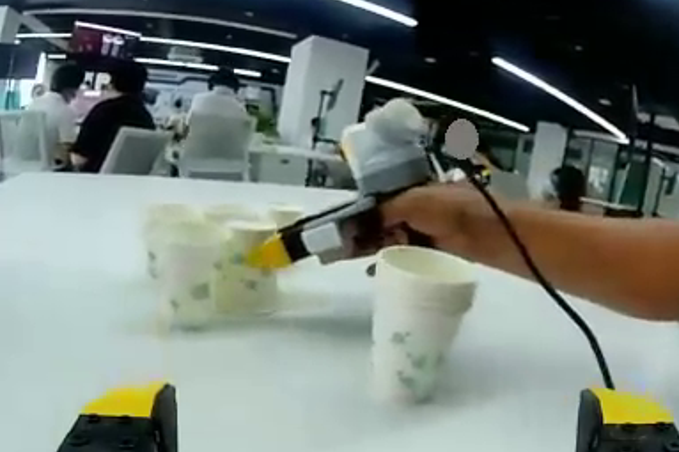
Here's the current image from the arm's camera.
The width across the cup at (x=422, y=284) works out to 58 mm.
